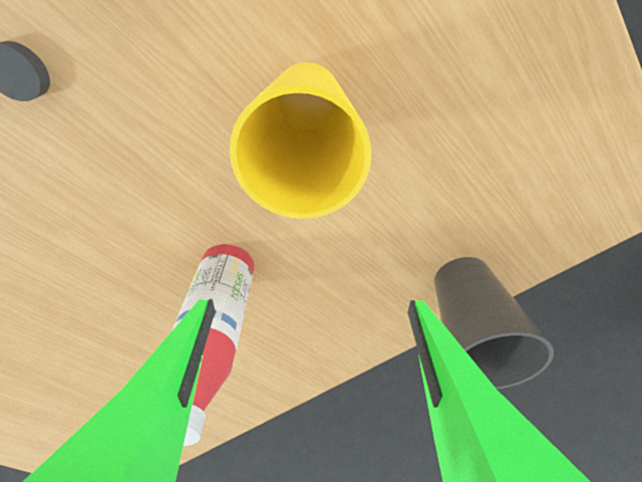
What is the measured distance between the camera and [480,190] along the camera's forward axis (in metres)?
0.289

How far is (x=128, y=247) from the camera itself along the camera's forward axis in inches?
12.84

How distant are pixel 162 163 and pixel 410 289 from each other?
0.851 ft

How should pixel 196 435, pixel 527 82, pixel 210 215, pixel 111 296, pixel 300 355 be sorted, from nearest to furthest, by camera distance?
pixel 196 435
pixel 527 82
pixel 210 215
pixel 111 296
pixel 300 355

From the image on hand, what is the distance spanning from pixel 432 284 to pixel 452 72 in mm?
201

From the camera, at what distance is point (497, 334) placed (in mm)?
251

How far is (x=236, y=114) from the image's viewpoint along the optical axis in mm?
251

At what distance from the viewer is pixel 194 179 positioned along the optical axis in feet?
0.928

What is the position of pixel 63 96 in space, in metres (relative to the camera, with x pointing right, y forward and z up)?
(-0.180, 0.244, 0.101)

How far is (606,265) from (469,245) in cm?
154.0

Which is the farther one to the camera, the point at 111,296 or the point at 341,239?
the point at 111,296

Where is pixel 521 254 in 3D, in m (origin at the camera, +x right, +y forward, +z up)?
(0.190, 0.332, -0.013)

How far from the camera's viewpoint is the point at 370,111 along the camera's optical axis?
0.250 m

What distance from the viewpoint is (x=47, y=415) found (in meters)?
0.523

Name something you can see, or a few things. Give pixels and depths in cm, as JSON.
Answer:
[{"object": "cap", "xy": [21, 72], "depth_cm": 22.4}, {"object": "cup", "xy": [301, 145], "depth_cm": 23.7}, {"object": "bottle", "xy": [230, 297], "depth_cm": 27.9}]

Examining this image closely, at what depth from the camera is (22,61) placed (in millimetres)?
220

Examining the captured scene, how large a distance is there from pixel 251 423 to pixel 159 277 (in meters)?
0.314

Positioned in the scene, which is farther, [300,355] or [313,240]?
[300,355]
